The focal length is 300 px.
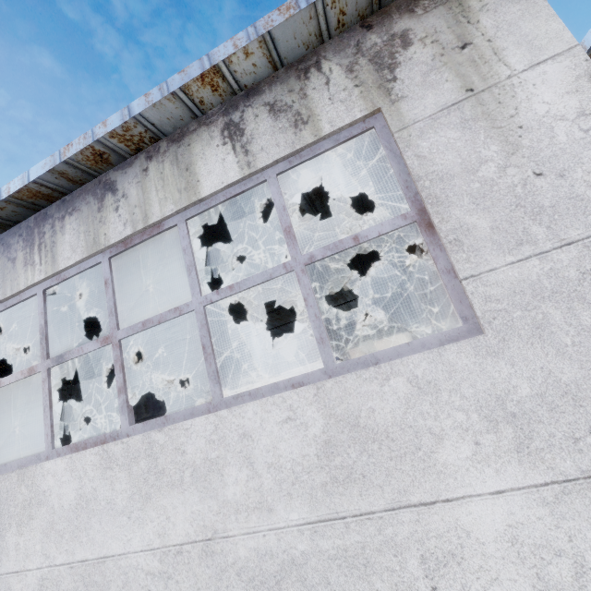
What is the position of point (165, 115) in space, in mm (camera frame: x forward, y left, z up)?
(3156, 1386, 1918)

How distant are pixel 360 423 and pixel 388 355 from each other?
0.55 metres

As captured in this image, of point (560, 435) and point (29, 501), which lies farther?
point (29, 501)

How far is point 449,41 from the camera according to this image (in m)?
2.52

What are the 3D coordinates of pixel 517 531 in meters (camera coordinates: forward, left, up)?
(1.84, -1.38, -1.47)

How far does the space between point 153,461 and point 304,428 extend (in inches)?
59.5

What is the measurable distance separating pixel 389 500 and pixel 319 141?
3032 mm

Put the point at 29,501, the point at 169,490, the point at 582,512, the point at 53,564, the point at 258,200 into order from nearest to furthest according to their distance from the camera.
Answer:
the point at 582,512 < the point at 169,490 < the point at 53,564 < the point at 29,501 < the point at 258,200

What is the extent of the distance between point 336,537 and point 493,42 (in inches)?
159

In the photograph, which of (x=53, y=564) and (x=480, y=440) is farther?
(x=53, y=564)

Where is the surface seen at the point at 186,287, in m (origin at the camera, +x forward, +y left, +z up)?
(8.95, 3.32, 0.24)

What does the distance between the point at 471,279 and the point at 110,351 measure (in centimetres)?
1557

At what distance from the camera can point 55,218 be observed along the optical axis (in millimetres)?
3801

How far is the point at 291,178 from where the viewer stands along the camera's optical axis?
5.09 metres

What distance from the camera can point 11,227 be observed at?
4059 mm

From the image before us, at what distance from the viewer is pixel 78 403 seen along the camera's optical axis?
539 inches

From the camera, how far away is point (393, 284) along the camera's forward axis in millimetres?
15922

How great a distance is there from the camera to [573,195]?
204 cm

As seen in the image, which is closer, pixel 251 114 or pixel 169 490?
pixel 169 490

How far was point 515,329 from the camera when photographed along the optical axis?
79.5 inches

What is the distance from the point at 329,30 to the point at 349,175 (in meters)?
2.89

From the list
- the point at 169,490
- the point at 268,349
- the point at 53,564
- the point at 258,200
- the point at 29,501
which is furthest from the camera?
the point at 268,349

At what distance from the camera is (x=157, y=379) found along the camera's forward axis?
18.5m
